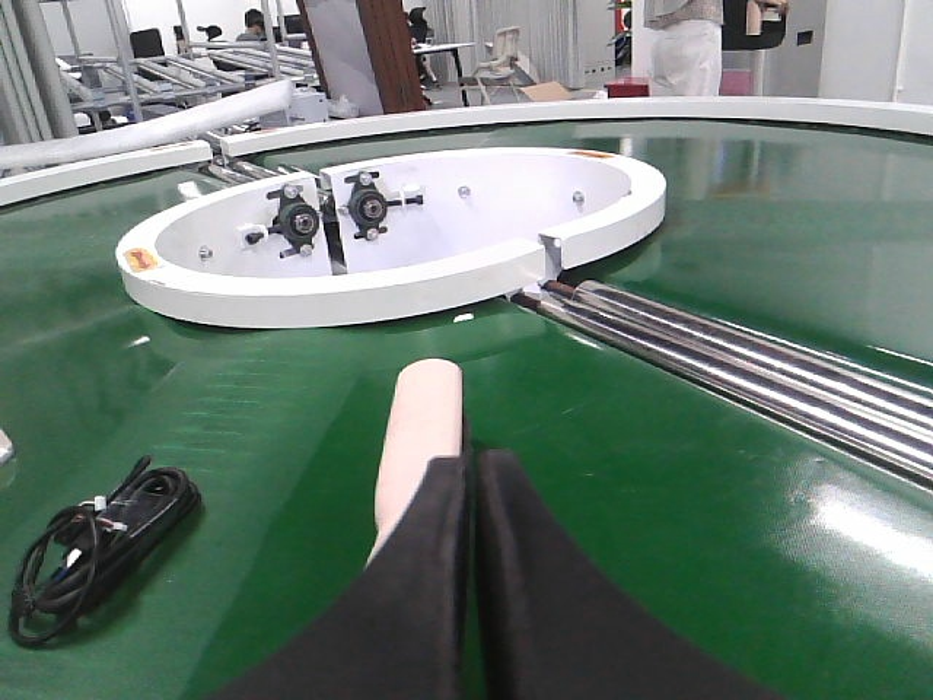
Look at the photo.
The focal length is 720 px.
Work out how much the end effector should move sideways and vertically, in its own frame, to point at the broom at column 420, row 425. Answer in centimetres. Left by 2.2 cm, down by 10.5 cm.
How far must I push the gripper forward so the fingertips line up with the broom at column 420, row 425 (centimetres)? 21.9 cm.
